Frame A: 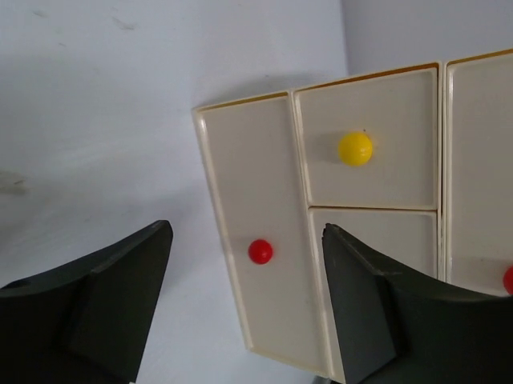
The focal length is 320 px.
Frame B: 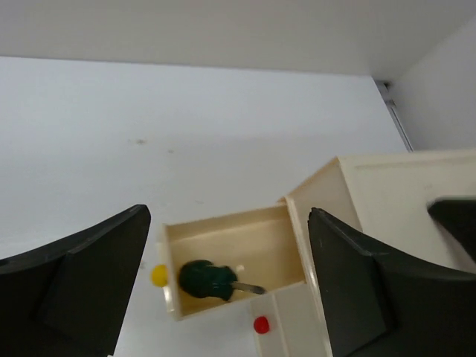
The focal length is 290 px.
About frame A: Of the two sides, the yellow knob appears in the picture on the right.
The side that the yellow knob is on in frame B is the left.
